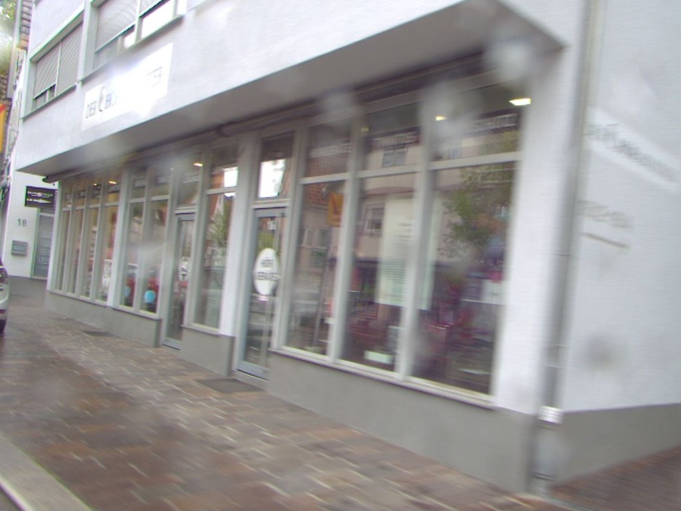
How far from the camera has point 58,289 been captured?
16.9 metres

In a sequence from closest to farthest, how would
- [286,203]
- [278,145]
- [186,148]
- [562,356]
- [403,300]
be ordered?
[562,356] → [403,300] → [286,203] → [278,145] → [186,148]

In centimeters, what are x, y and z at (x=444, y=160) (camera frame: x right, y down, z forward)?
(98, -86, 572)

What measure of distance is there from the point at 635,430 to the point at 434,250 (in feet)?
8.73

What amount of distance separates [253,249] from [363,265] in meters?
2.07

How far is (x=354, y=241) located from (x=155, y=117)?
382 centimetres

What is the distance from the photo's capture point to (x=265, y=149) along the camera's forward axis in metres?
8.74

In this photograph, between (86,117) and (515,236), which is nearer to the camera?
(515,236)

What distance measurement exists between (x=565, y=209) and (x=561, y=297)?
0.68 metres

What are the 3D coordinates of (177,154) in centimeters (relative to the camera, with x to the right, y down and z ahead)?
(-266, -161, 1095)

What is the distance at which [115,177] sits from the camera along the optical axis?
14.6 m

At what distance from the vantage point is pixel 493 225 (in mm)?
5483

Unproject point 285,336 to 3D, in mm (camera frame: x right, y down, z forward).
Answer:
(-655, 966, 7651)

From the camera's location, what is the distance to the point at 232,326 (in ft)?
28.4

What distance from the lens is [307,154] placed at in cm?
775

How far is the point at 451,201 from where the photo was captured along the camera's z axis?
1053 cm

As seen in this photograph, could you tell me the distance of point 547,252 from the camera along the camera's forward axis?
458cm

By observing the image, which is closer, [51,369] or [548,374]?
[548,374]

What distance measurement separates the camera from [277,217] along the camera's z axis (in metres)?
8.19

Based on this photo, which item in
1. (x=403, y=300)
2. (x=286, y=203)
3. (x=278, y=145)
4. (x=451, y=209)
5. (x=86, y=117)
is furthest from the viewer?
(x=86, y=117)

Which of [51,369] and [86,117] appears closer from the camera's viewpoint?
[51,369]

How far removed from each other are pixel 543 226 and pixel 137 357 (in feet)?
23.0

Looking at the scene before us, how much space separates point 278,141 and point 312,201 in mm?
933
